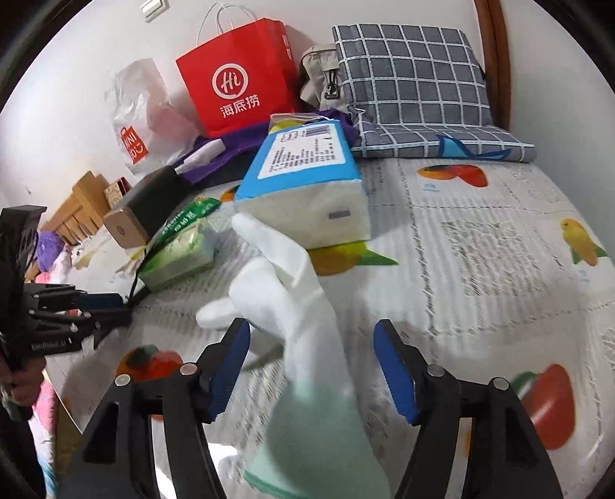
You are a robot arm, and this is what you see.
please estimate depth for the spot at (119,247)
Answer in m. 0.300 metres.
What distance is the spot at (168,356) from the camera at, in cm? Its depth is about 13.7 centimetres.
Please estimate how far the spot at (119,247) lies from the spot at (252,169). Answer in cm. Just about 29.5 centimetres.
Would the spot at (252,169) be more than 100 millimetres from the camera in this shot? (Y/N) Y.
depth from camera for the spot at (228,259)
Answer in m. The spot at (228,259) sits about 0.198 metres away.
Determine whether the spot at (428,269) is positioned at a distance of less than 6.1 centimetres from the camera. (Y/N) N.
